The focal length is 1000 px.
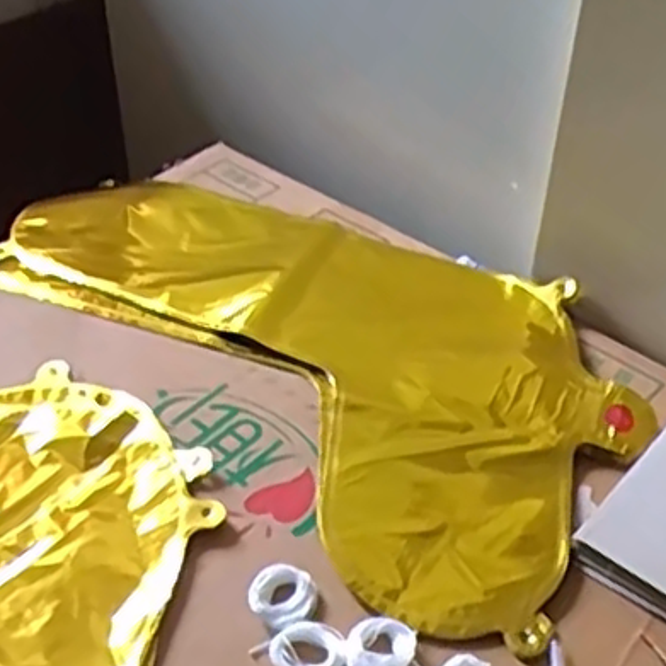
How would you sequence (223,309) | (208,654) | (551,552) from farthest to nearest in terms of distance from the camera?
(223,309) > (551,552) > (208,654)

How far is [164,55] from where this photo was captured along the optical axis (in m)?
1.069

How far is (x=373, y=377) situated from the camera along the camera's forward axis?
54.0 centimetres

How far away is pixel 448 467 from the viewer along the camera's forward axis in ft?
1.625

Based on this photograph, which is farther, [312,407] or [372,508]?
[312,407]

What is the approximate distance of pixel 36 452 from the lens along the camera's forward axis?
49.1cm

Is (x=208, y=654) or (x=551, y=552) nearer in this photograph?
(x=208, y=654)

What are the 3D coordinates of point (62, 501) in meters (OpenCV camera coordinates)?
(-0.130, 0.081, 0.472)

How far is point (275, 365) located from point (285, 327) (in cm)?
2.9

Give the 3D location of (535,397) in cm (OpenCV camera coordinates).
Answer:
(10.5, 3.4, 52.7)

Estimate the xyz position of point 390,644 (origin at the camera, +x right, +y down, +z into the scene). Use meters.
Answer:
(0.024, 0.130, 0.418)

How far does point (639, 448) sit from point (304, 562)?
178 millimetres

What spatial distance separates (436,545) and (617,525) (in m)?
0.083

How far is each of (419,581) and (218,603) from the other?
89 mm

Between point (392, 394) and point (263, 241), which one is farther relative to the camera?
point (263, 241)

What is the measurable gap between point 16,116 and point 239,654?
2.705 ft

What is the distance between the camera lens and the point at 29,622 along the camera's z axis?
1.368ft

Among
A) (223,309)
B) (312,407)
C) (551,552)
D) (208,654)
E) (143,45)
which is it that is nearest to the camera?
(208,654)

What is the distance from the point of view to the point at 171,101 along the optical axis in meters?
1.108

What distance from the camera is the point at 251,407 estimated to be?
0.530 meters

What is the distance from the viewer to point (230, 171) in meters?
0.720

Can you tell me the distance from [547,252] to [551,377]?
0.318ft

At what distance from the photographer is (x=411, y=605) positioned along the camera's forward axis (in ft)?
1.422
